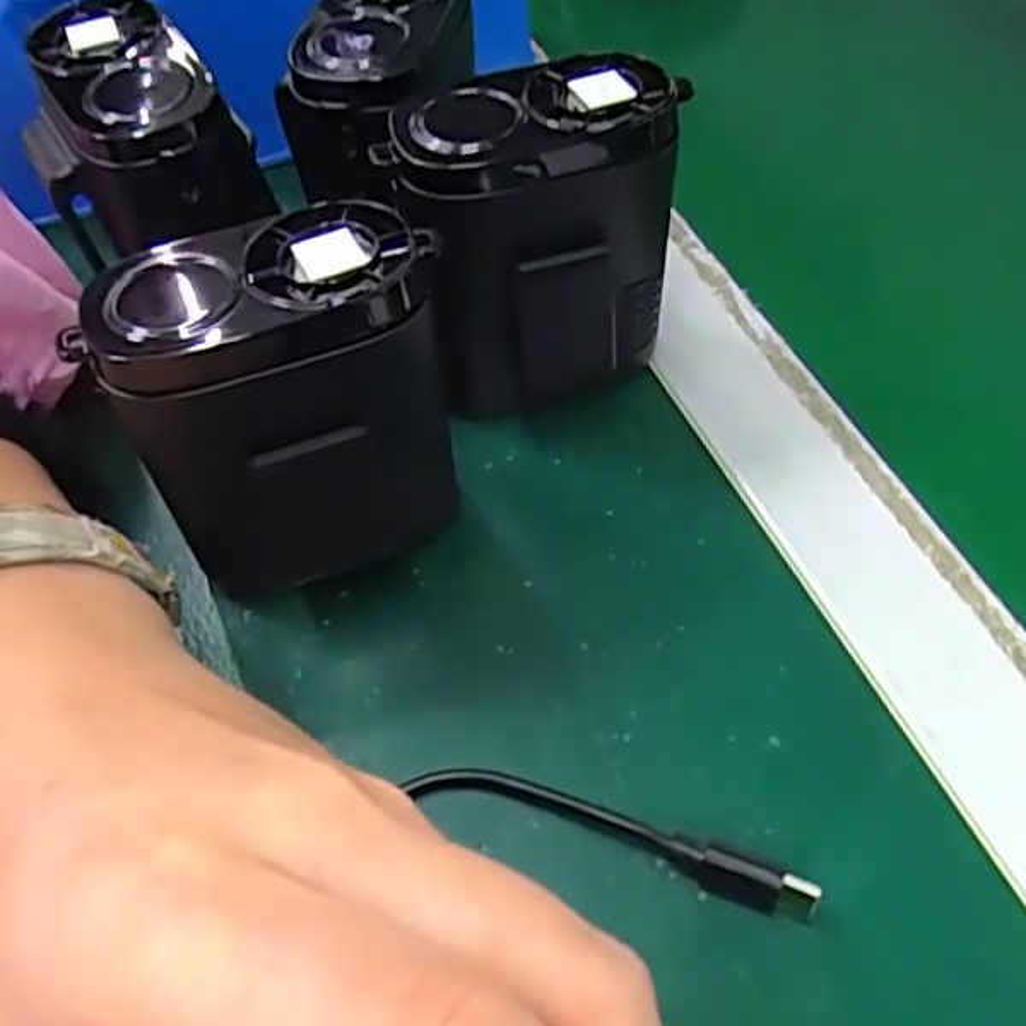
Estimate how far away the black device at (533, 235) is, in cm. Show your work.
Opposite edges: (533, 64), (533, 409)
Real size ≈ 8.9 cm
Size in the image = 409 − 64 = 345 px
Focal length ≈ 960 px
Depth = focal length × real size / size in the image = 960 × 8.9 / 345 = 24.8 cm
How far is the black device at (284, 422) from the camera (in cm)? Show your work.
Opposite edges: (67, 354), (420, 264)
Real size ≈ 8.1 cm
Size in the image = √((420 − 67)² + (354 − 264)²) = 364 px
Depth = focal length × real size / size in the image = 960 × 8.1 / 364 = 21.4 cm
